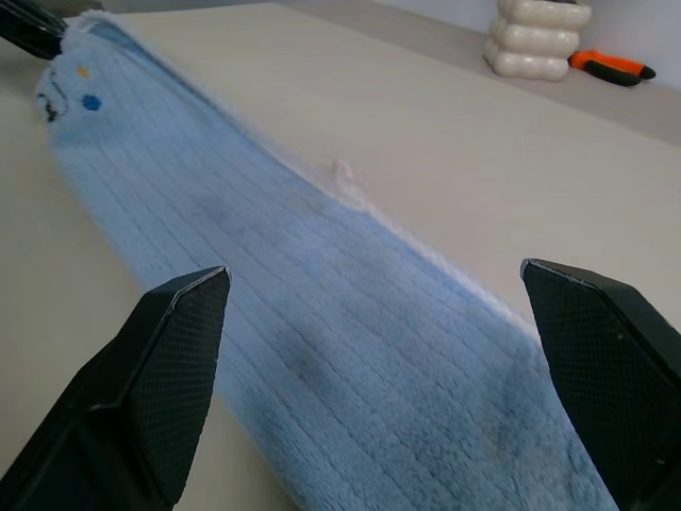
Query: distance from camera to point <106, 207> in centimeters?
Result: 22.7 centimetres
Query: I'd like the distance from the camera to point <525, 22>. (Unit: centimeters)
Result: 46.4 centimetres
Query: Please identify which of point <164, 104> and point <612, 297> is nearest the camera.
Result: point <612, 297>
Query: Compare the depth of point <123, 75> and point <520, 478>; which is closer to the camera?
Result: point <520, 478>
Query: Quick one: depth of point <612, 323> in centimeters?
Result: 6.9 centimetres
